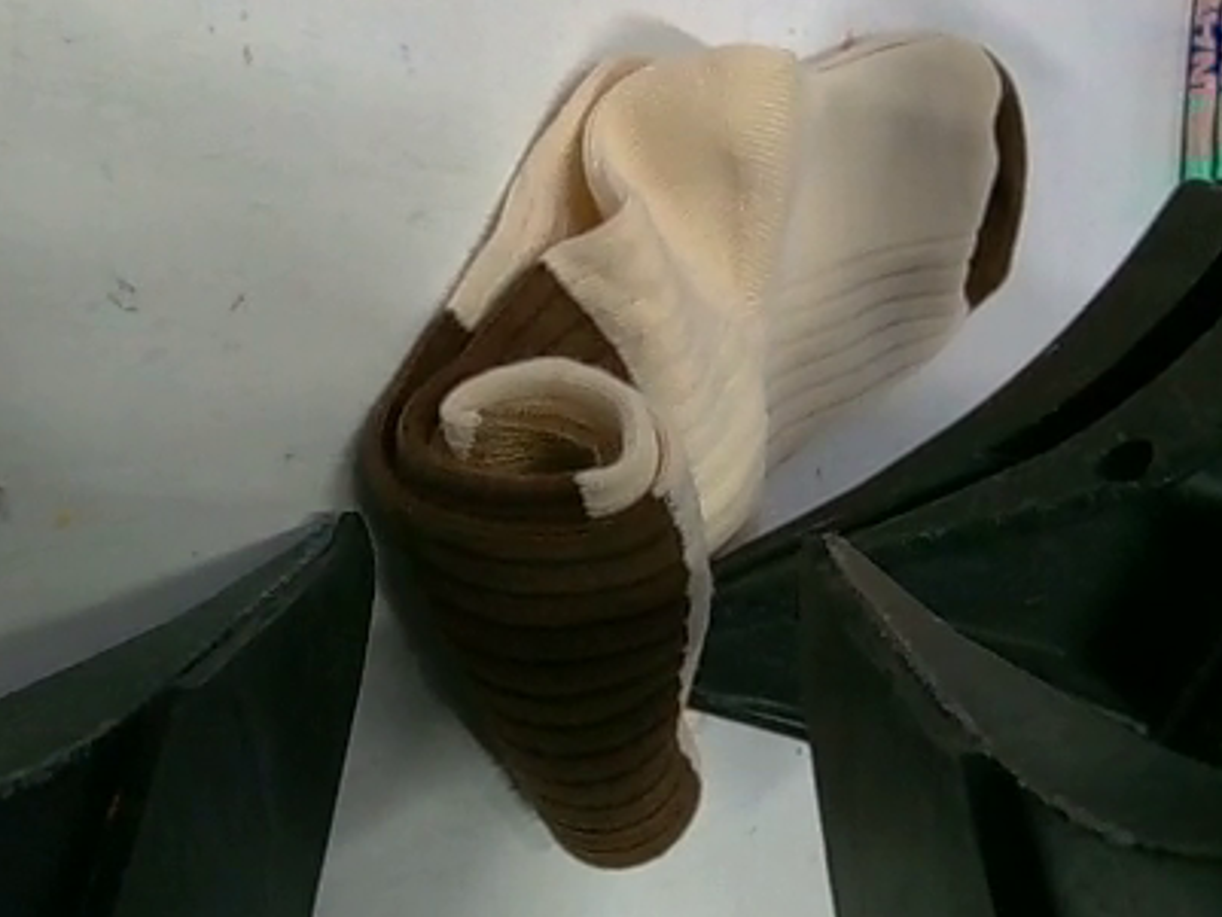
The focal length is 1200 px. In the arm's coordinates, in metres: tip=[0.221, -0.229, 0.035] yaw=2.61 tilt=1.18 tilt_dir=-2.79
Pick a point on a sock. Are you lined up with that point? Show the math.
Sock: pixel (742, 236)
Spot straight below the gripper: (579, 554)
Error right in the image ≈ 0.059 m
Error up in the image ≈ 0.043 m
Image right, in the arm's axes = (cos(yaw), sin(yaw)) = (cos(2.61), sin(2.61)) = (-0.862, 0.507)
Image up, in the arm's axes = (-sin(yaw), cos(yaw)) = (-0.507, -0.862)
Move = error right × image right + error up × image up = 0.059 × (-0.862, 0.507) + 0.043 × (-0.507, -0.862) = (-0.073, -0.007) m
New position = tip + move = (0.221, -0.229) + (-0.073, -0.007) = (0.148, -0.236) m
Distance to move = √((-0.073)² + (-0.007)²) = 0.073 m
Lined up (within 0.02 m)? 0.073 ≥ 0.02, so no
